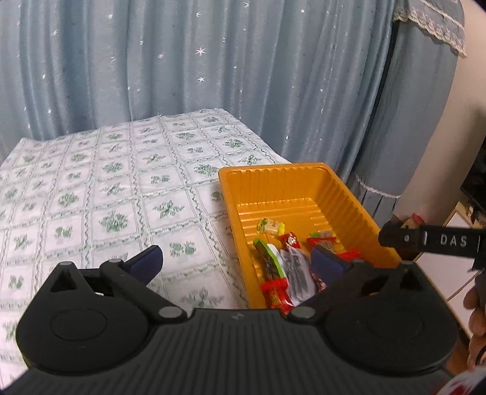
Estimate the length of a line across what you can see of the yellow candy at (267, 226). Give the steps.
True span: about 4.6 cm
Opposite edges: (257, 224), (285, 230)
Apparent span = sqrt((285 - 257)^2 + (230 - 224)^2) = 29 px
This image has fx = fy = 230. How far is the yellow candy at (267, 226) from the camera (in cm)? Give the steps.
Distance from the camera = focal length * true span / apparent span = 230 * 4.6 / 29 = 36.5 cm
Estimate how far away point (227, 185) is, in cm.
34.3
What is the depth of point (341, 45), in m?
0.884
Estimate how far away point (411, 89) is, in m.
0.763
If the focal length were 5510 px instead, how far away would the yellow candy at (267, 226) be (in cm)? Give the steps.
Distance from the camera = focal length * true span / apparent span = 5510 * 4.6 / 29 = 874.0 cm
